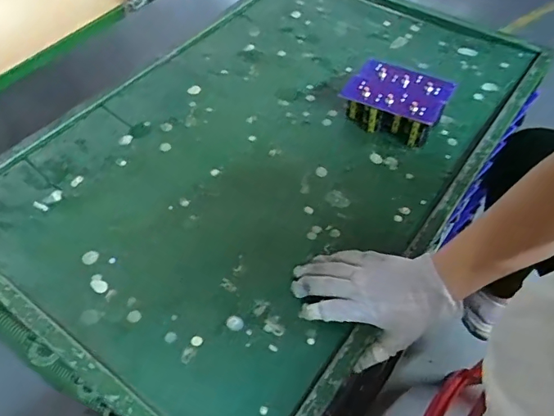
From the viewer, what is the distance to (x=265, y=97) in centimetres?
77.3

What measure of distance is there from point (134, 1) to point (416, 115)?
44.4 centimetres

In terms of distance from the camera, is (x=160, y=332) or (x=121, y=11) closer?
(x=160, y=332)

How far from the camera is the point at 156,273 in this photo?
0.561 meters

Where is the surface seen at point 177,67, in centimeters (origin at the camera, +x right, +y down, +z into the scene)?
(-16.6, -23.5, 79.4)

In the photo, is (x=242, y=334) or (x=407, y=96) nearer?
(x=242, y=334)

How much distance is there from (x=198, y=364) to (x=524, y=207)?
0.373 metres

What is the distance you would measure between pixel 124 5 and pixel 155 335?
48.4 cm

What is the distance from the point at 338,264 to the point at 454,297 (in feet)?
0.415

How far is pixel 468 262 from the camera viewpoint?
48.6 cm

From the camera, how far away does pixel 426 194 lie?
630 mm

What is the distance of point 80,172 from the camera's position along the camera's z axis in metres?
0.656

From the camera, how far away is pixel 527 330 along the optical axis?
0.319 metres

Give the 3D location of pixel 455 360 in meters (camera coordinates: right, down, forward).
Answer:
(0.452, 0.386, 1.202)

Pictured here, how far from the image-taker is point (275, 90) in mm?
780

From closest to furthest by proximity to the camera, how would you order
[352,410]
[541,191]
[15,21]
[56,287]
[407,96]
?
[541,191], [56,287], [15,21], [407,96], [352,410]

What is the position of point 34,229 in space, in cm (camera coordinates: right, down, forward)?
(-30.6, 2.7, 59.9)

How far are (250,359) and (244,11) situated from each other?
0.681m

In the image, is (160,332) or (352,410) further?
(352,410)

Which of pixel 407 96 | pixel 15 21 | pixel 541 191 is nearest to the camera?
pixel 541 191

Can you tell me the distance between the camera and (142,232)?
598 millimetres

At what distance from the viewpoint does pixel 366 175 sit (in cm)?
66.3

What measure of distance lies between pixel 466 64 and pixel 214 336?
0.658 m
